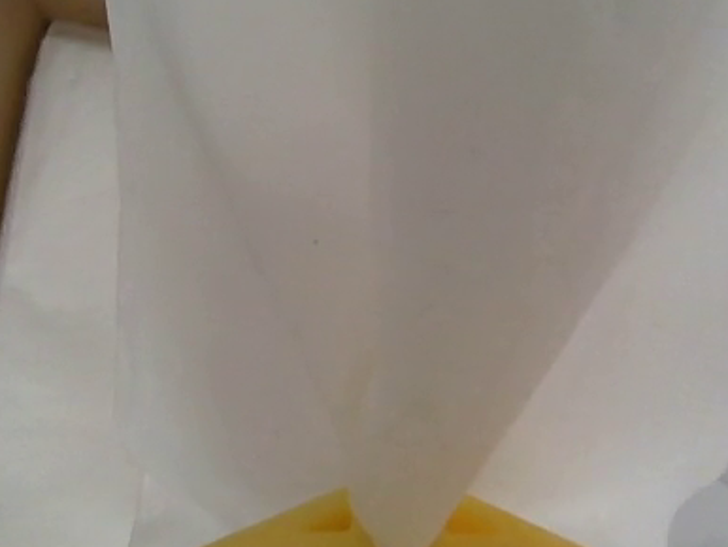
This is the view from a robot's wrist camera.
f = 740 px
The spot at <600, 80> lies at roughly 6 inches from the camera.
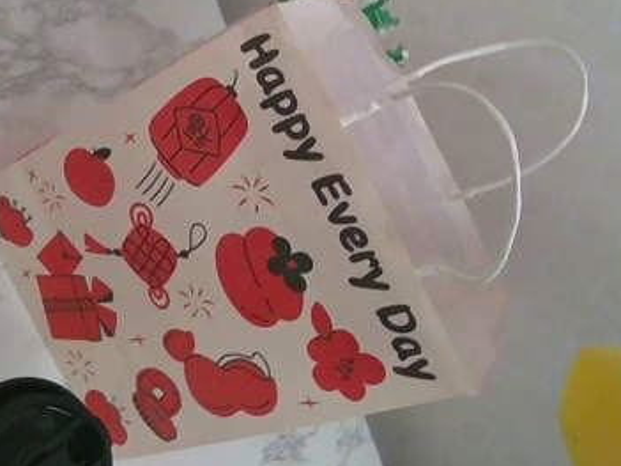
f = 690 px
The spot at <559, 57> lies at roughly 28 inches from the camera.
